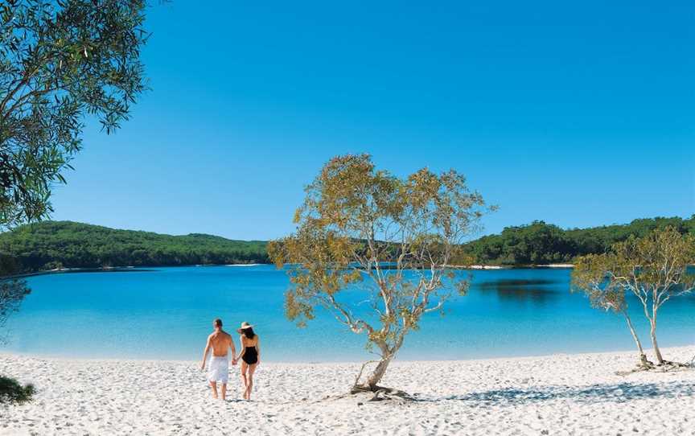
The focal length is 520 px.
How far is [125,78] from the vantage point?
678 centimetres

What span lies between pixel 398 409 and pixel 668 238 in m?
10.6

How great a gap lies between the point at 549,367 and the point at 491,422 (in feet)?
33.6

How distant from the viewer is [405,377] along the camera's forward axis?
54.5ft

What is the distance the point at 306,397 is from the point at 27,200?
8.91 m

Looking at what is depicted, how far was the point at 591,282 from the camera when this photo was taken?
16.4 m

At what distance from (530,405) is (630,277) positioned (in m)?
7.46

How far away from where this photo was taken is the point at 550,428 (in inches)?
360

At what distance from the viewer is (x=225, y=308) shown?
46438mm

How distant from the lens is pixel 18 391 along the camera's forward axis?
6445 mm

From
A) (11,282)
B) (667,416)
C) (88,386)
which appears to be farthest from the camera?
(88,386)

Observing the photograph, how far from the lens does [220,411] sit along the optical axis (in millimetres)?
10820

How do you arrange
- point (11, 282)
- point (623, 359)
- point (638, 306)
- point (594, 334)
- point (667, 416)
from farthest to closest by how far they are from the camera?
point (638, 306)
point (594, 334)
point (623, 359)
point (667, 416)
point (11, 282)

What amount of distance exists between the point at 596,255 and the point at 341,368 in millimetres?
9506

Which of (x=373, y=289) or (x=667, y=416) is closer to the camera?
(x=667, y=416)

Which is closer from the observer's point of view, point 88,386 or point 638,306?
point 88,386

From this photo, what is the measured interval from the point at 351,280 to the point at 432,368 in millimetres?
9184

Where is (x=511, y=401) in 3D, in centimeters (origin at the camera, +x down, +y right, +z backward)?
(408, 367, -1168)

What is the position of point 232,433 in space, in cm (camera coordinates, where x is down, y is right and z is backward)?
(374, -200, -909)

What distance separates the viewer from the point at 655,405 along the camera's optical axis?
1044cm

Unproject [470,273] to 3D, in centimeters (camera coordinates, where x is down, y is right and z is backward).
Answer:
(136, 302, -1289)

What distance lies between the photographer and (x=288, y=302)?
38.9ft

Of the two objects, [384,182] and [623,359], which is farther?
[623,359]
